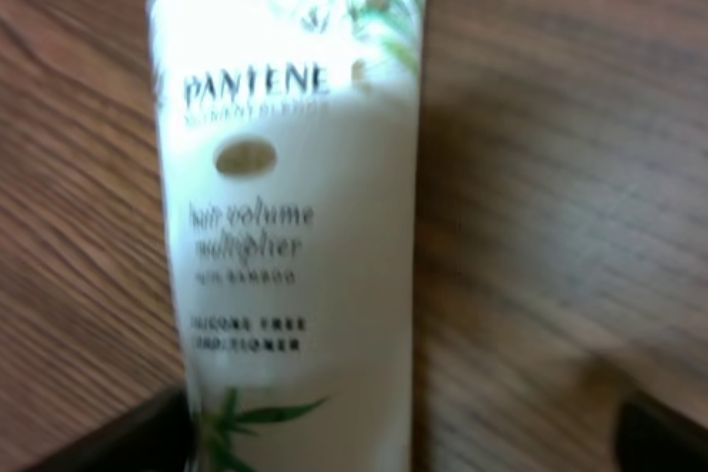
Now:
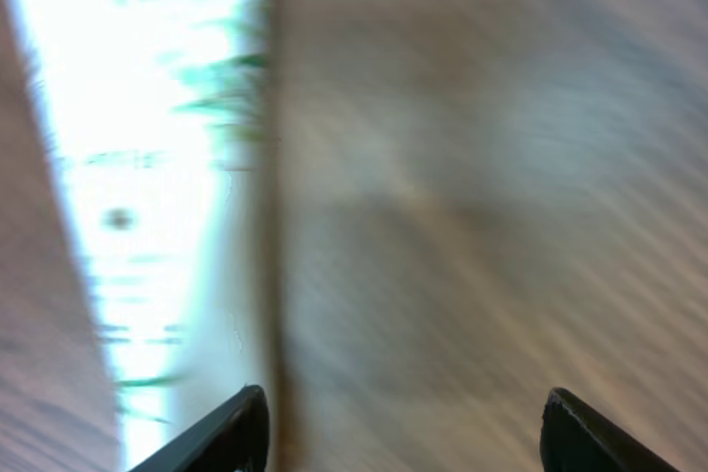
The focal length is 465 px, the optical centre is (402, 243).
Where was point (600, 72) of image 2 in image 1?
out of view
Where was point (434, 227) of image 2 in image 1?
out of view
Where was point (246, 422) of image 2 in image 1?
on the gripper
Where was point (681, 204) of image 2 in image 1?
out of view
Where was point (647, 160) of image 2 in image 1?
out of view
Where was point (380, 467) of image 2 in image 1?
out of view
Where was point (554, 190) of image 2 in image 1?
out of view
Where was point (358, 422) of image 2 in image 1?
out of view
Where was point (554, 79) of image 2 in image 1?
out of view
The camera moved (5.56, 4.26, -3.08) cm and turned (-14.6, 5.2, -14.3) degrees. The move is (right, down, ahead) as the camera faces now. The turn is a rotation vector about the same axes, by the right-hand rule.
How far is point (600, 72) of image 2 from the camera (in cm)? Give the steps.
Same point in image 1: out of view, so can't triangulate
Estimated depth ≈ 14.1 cm
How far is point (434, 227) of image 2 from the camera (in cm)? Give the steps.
Same point in image 1: out of view, so can't triangulate
Estimated depth ≈ 16.0 cm
